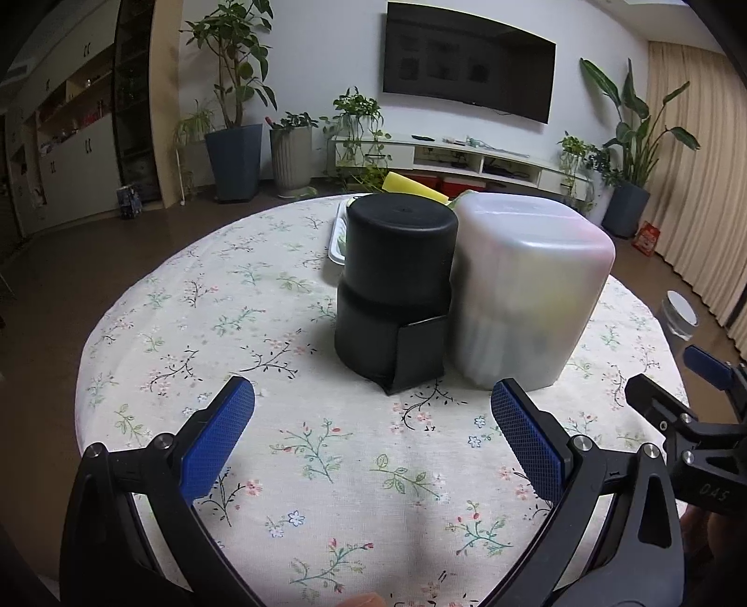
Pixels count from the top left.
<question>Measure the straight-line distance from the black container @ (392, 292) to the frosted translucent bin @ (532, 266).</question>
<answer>Approx. 7.9 cm.</answer>
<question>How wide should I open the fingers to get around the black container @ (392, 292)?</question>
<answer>Approx. 7.2 cm.</answer>
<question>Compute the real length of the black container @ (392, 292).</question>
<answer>Approx. 13.3 cm.</answer>
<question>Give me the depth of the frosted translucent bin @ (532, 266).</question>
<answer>Approx. 13.4 cm.</answer>
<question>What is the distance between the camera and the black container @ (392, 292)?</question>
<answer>Approx. 16.3 cm.</answer>
